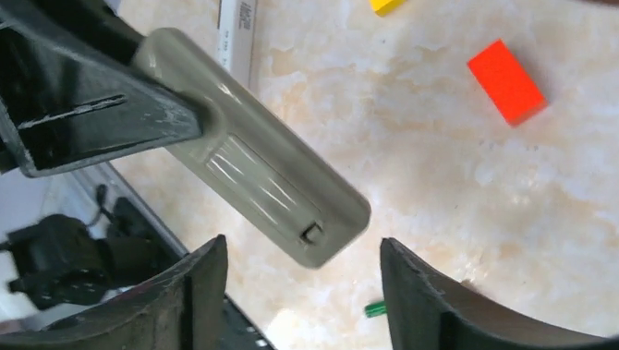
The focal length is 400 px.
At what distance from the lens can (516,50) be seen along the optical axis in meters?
0.274

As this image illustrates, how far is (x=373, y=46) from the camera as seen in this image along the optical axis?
1.111 feet

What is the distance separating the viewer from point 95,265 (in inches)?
15.94

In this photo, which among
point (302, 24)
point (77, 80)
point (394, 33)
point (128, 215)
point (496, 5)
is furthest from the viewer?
point (128, 215)

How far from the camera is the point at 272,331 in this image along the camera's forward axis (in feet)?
1.293

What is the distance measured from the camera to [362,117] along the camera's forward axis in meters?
0.343

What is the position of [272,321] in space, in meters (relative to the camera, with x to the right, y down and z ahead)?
(-0.037, 0.147, 0.393)

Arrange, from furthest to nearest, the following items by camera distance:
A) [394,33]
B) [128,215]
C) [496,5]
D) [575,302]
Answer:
1. [128,215]
2. [394,33]
3. [496,5]
4. [575,302]

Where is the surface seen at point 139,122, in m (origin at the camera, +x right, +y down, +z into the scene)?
(-0.075, -0.023, 0.177)

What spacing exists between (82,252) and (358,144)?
296mm

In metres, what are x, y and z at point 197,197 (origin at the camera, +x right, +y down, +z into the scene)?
(-0.130, 0.026, 0.464)

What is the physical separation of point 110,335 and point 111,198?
551mm

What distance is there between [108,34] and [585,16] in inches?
11.03

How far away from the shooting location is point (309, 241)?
0.635ft

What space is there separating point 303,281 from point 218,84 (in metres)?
0.243

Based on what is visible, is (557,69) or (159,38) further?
(557,69)

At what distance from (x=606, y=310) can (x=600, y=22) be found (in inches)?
7.05

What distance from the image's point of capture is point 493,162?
0.919 ft

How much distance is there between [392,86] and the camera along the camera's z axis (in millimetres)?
328

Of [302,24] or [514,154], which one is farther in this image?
[302,24]

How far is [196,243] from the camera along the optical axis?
1.523 ft

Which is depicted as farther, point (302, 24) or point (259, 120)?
point (302, 24)

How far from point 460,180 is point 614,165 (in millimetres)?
93
